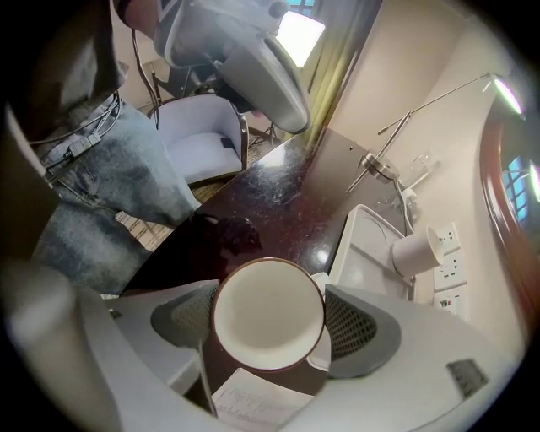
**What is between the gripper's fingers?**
A white cup with a dark rim

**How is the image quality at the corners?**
Dark, with fisheye distortion

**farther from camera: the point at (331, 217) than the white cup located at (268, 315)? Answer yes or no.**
yes

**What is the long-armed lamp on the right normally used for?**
It is used to light up the desk.

